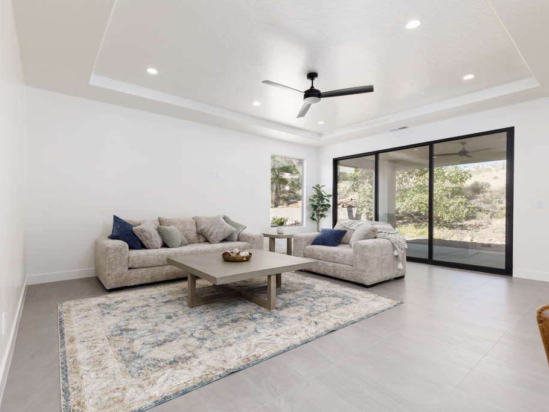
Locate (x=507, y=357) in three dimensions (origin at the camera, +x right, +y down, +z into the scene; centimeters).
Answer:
(165, 108, 205)

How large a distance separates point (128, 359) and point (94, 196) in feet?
10.1

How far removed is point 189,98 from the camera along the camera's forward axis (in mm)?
4542

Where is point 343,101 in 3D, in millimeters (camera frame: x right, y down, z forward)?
(1129, -1699, 4644)

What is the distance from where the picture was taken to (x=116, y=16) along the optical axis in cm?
257

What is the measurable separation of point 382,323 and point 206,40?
3313 millimetres

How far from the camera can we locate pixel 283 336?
2.32 meters

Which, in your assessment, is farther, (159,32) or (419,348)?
(159,32)

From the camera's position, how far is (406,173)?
5.88 m

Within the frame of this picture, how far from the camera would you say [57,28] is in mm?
2551

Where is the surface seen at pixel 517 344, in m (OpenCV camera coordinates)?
(1.91, 1.08, 2.26)

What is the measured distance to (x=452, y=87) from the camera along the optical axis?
415 centimetres

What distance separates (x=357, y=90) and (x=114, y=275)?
3.69m

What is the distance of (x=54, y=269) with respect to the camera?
3.91 metres

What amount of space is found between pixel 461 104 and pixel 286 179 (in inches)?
149

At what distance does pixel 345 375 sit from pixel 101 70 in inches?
167

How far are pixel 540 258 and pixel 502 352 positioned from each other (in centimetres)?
308

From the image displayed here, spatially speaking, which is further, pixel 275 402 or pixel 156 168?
pixel 156 168

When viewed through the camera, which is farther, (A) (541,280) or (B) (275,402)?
(A) (541,280)

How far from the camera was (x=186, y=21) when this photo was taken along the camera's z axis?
2.67m

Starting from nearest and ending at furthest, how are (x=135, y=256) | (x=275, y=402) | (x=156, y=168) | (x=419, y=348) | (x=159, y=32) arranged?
(x=275, y=402), (x=419, y=348), (x=159, y=32), (x=135, y=256), (x=156, y=168)

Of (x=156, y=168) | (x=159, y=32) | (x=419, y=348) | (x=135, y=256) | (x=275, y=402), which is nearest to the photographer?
(x=275, y=402)

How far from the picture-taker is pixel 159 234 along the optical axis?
427cm
